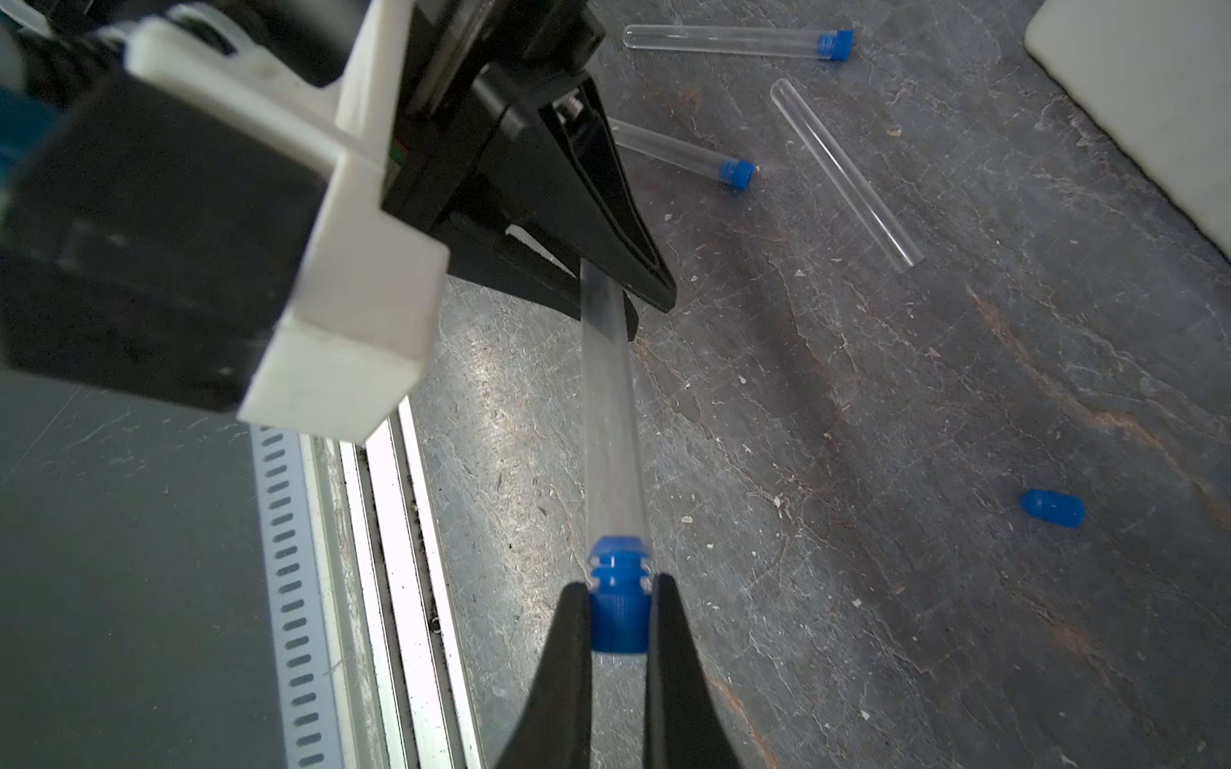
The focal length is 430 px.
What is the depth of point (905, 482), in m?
0.25
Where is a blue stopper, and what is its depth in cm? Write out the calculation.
Location: (620, 603)
Edges: (591, 594), (650, 596)
Size in pixels = √((650 − 591)² + (596 − 594)²) = 59 px
Real size ≈ 1.2 cm
Depth = focal length × real size ÷ size in pixels = 430 × 1.2 ÷ 59 = 8.7 cm
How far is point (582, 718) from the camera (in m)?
0.07
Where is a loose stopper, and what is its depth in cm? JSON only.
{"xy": [1051, 509], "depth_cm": 22.8}
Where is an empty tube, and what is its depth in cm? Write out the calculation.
Location: (845, 176)
Edges: (773, 84), (913, 265)
Size in pixels = √((913 − 773)² + (265 − 84)²) = 229 px
Real size ≈ 15.3 cm
Depth = focal length × real size ÷ size in pixels = 430 × 15.3 ÷ 229 = 28.7 cm
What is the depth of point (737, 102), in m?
0.31
